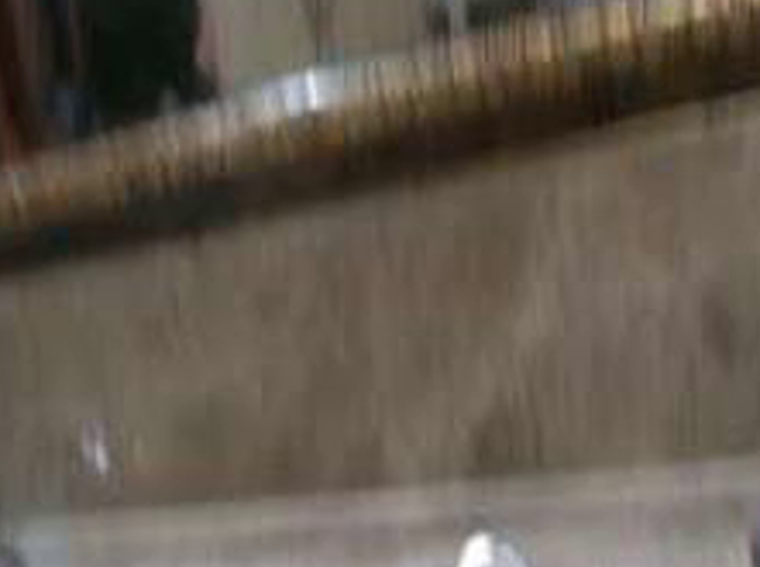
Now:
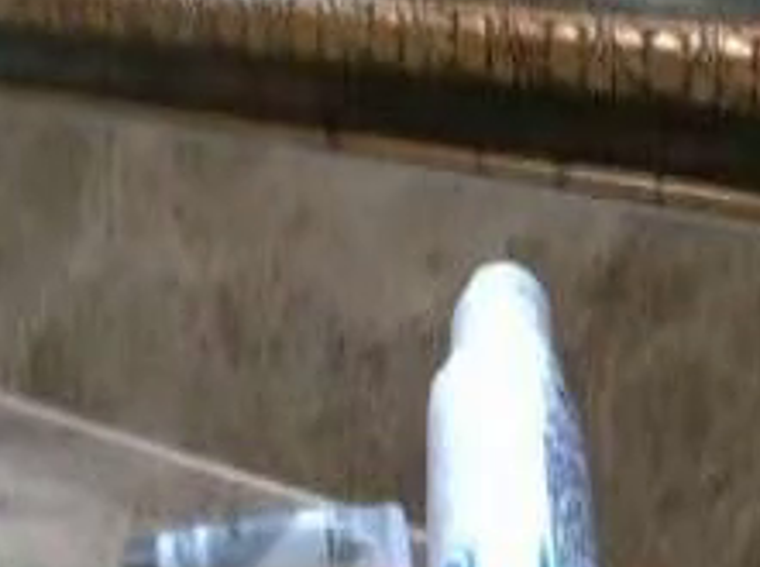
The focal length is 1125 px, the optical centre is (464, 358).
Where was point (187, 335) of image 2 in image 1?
[669, 353]
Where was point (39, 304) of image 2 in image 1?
[482, 387]
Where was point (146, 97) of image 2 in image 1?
[590, 138]
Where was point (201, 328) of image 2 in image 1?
[685, 340]
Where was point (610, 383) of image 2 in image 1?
out of view
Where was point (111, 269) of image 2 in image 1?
[568, 321]
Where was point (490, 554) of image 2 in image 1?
out of view
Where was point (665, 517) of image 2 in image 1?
out of view
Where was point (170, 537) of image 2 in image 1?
out of view
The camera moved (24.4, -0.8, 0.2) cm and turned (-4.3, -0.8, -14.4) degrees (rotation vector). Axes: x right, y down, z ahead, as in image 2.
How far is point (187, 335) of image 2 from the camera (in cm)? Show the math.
In image 1: (669, 353)
Lens distortion: small
Corrected for the turn = (669, 353) rotated by (4.3, 0.8, 14.4) degrees = (691, 323)
Shift in x = 691 − 187 = 504 px
Pixels from centre = 691 − 464 = 227 px
Depth = (focal length × move right − pixels from centre × move ahead) ÷ shift = (1125 × 24.4 − 227 × 0.2) ÷ 504 = (27450 − 45.4) ÷ 504 = 27404.6 ÷ 504 = 54.4 cm
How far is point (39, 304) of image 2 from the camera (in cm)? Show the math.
In image 1: (482, 387)
Lens distortion: small, but non-square pixels can throw off triangulation
Estimated depth ≈ 58.9 cm
